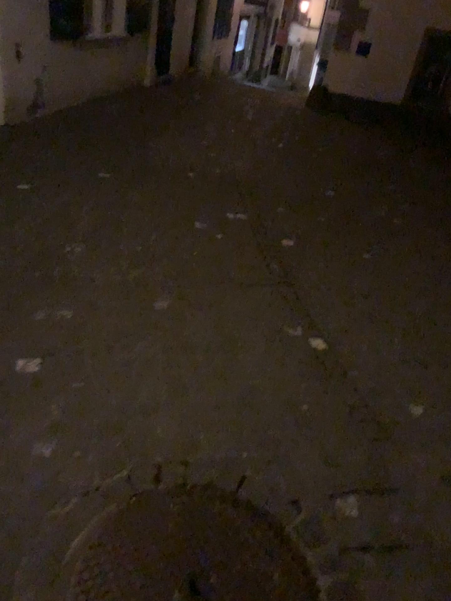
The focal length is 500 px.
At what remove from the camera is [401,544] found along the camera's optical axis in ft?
5.38

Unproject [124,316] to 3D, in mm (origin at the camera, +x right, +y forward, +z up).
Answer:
(-543, 2699, -125)

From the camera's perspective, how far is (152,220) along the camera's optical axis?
13.2 feet

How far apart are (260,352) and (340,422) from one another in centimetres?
58

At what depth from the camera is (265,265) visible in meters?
3.63

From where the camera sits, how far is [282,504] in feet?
5.64

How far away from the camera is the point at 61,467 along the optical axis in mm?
1714

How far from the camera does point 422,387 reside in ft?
8.25

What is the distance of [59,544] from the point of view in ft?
4.73

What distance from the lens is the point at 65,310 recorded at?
2686 millimetres

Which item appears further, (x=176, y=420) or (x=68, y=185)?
(x=68, y=185)

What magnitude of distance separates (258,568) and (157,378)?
98 centimetres

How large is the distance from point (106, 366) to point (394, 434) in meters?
1.32

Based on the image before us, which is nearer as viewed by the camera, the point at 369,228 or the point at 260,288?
the point at 260,288

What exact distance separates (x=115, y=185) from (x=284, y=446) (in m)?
3.28

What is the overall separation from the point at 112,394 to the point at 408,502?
1232 mm

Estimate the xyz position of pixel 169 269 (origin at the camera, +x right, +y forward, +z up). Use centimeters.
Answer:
(-37, 330, 16)

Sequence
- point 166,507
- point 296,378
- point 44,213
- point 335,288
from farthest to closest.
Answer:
point 44,213 > point 335,288 > point 296,378 > point 166,507

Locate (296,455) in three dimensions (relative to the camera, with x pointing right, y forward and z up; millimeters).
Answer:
(280, 1954, -635)

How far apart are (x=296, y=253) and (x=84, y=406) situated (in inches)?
91.3

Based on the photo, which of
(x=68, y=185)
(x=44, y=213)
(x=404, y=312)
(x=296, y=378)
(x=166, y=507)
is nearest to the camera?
(x=166, y=507)

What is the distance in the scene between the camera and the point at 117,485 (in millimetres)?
1679

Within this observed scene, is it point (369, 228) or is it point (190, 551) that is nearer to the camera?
point (190, 551)
